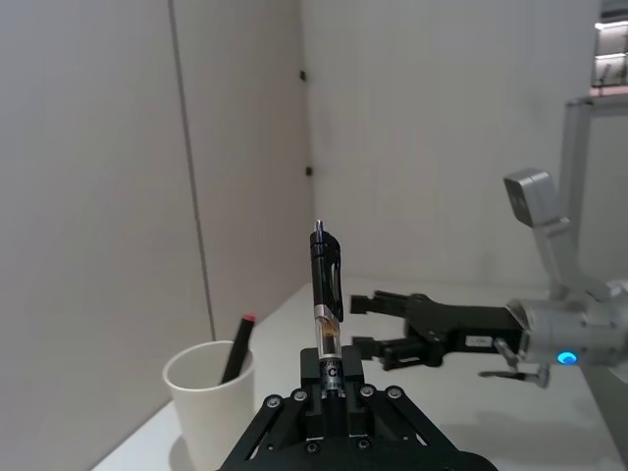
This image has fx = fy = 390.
I need the actual distance from the surface at (x=519, y=44) to the white paper cup seen at (x=211, y=397), not the on-screen one. Roughly is fine. Around 30 inches.
Could you estimate how far the white paper cup seen at (x=211, y=397) is from the camera? Roughly is fine. Around 13 inches.
which is nearer, the surface at (x=392, y=273) or the surface at (x=414, y=67) The surface at (x=414, y=67).
Please tell me the depth of the surface at (x=518, y=26) as seen from the camera. Roughly is fine. Around 27 inches.
